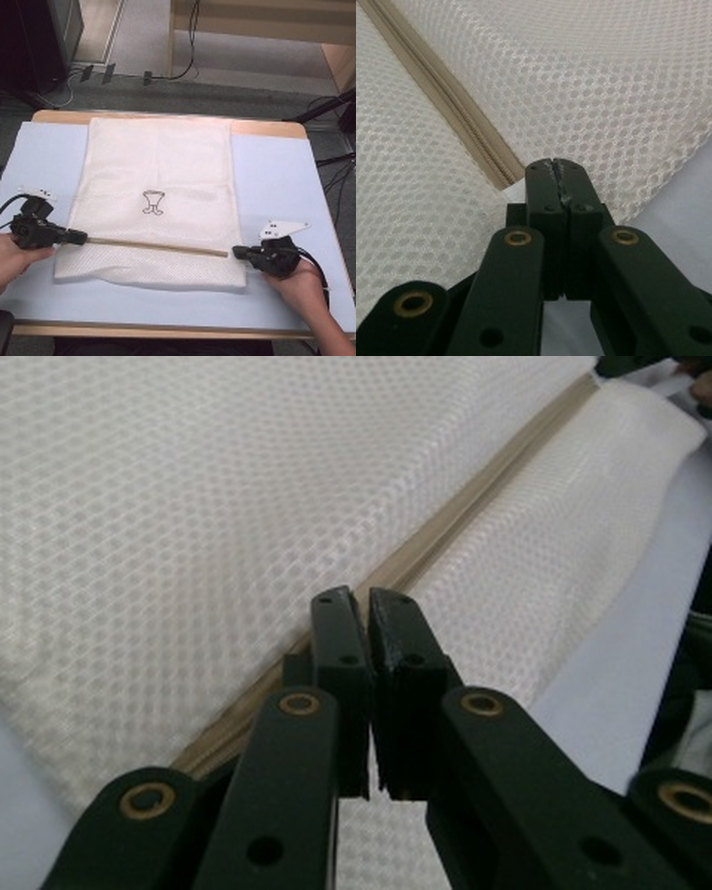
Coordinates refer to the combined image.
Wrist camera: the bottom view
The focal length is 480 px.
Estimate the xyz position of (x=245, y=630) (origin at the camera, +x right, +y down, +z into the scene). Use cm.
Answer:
(-2.7, 0.2, 11.4)

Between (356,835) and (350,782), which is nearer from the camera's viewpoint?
(350,782)

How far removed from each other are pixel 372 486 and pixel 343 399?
0.045 m

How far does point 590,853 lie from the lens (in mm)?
52

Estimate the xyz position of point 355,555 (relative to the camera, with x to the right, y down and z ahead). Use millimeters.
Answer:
(-1, -20, 146)

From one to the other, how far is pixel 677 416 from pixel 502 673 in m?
0.263

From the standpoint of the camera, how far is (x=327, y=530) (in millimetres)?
142

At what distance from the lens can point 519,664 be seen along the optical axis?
184 mm

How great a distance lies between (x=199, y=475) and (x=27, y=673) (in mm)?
78

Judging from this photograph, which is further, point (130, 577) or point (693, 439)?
point (693, 439)

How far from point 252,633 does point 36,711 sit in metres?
0.048

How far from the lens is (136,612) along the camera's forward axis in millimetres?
110

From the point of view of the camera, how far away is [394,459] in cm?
17.5

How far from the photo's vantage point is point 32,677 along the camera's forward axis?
90mm

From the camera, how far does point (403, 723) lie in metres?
0.083

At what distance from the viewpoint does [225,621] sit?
115 mm

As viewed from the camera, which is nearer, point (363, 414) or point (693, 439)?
point (363, 414)
